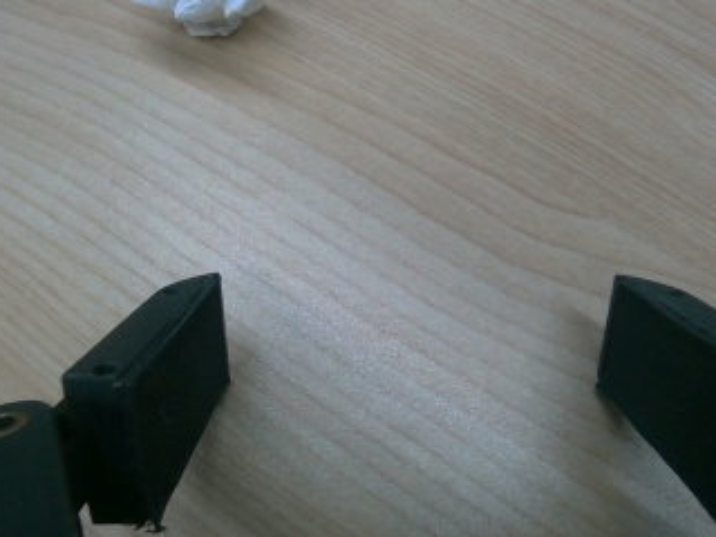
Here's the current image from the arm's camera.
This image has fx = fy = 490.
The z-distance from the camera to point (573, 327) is 0.11 meters.
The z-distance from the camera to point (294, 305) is 0.11 meters.
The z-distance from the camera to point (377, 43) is 0.14 meters.
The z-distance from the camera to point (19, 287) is 0.12 meters.
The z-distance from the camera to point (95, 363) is 0.06 meters.
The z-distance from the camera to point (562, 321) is 0.11 meters.
